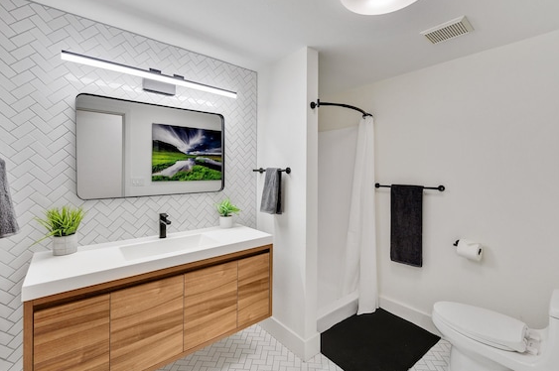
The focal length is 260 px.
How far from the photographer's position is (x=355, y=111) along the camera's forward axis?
9.20ft

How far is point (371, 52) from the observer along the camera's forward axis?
6.45 feet

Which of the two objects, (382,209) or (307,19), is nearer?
(307,19)

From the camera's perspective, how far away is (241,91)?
2358 mm

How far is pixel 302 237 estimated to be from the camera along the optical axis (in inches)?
79.5

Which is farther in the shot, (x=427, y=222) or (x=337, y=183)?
(x=337, y=183)

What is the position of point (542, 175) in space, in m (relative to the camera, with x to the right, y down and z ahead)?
(1.78, -0.07, 1.70)

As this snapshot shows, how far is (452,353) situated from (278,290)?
4.21ft

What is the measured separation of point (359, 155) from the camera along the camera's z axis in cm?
260

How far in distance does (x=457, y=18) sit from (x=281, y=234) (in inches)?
75.8

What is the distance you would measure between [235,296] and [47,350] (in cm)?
96

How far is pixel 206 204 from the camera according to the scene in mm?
2206

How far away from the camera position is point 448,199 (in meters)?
2.16

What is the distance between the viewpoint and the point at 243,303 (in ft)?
6.05

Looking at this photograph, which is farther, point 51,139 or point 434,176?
point 434,176

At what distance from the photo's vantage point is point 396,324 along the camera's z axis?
2378 millimetres

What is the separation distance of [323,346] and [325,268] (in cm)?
99

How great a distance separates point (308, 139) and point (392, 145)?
1056 mm

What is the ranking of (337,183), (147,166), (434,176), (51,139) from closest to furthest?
(51,139) → (147,166) → (434,176) → (337,183)

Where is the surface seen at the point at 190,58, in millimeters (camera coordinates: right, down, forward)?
(-721, -1033, 2052)

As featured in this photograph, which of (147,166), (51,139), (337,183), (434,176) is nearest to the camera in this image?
(51,139)

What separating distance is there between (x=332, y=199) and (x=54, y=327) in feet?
8.21

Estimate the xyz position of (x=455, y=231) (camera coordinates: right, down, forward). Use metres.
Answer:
(1.47, 0.38, 2.13)
